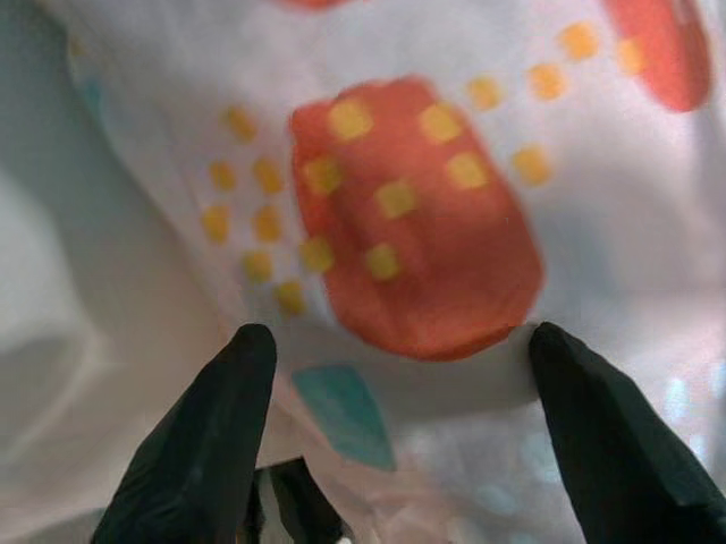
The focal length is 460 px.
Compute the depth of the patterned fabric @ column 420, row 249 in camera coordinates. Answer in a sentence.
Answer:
Looking through the camera, the patterned fabric @ column 420, row 249 is about 3.6 inches away.
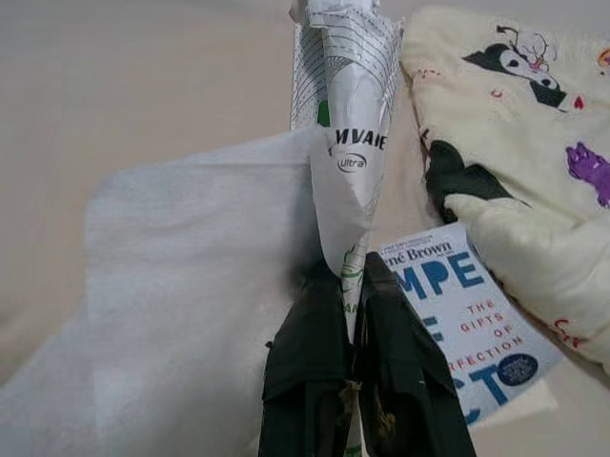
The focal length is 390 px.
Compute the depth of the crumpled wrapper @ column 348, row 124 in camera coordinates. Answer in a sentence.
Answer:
Looking through the camera, the crumpled wrapper @ column 348, row 124 is about 3.1 inches away.
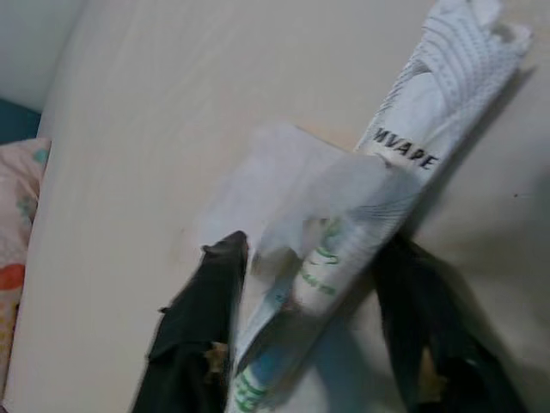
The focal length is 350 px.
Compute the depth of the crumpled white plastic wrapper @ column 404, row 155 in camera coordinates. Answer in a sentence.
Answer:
Looking through the camera, the crumpled white plastic wrapper @ column 404, row 155 is about 3.3 inches away.
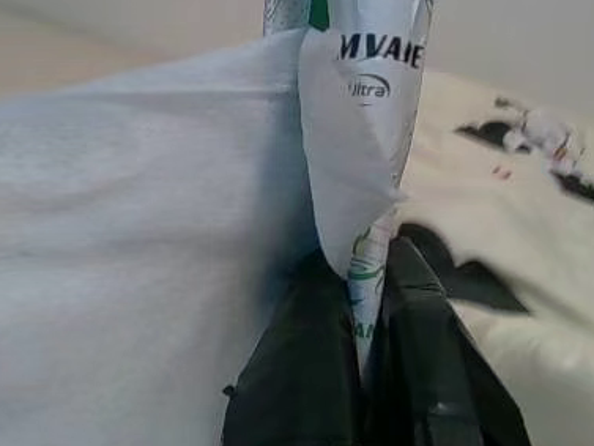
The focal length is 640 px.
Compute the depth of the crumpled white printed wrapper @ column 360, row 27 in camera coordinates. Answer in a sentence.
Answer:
Looking through the camera, the crumpled white printed wrapper @ column 360, row 27 is about 3.0 inches away.
